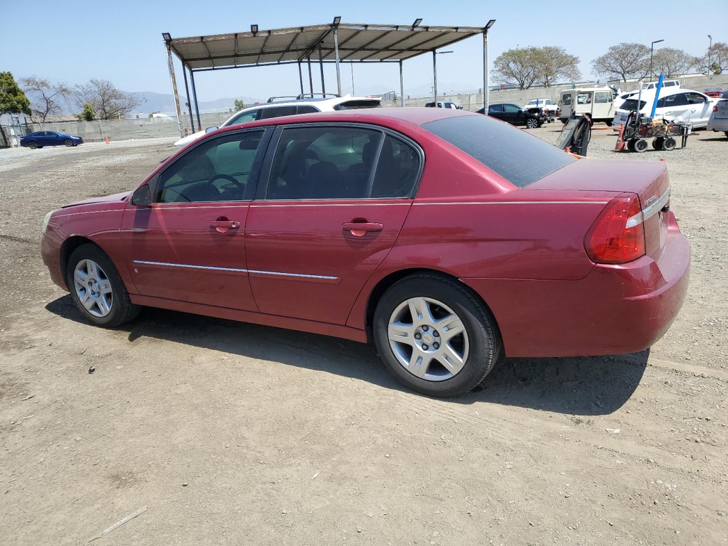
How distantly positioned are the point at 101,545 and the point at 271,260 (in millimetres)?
1817

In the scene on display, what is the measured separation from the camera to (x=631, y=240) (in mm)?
2621

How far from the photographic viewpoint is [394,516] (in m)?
2.34

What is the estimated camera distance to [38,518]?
8.12ft

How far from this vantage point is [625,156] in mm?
15766

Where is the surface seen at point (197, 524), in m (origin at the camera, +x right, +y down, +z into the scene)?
(-0.72, 1.09, 2.36)

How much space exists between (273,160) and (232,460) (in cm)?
191

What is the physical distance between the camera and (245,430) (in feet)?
10.0

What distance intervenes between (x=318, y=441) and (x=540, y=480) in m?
1.13

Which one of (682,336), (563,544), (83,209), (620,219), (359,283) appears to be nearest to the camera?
(563,544)

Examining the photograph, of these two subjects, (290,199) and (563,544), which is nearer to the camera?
(563,544)

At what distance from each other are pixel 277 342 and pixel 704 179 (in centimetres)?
979

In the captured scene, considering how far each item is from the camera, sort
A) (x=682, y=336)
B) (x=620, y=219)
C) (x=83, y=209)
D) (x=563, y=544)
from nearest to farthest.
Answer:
1. (x=563, y=544)
2. (x=620, y=219)
3. (x=682, y=336)
4. (x=83, y=209)

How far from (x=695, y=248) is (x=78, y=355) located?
235 inches

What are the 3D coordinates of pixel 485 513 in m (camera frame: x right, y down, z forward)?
(0.52, 1.03, 2.33)

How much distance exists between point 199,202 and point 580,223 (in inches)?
101

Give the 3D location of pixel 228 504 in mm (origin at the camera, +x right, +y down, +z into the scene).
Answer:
(-613, 1052, 2469)

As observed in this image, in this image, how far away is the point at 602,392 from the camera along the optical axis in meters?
3.21

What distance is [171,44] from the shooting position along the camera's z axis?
16.0 meters

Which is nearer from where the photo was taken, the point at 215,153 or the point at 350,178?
the point at 350,178

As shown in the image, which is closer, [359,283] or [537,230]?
[537,230]

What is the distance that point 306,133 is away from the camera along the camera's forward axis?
11.7 ft

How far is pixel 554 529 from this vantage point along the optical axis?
7.27 feet
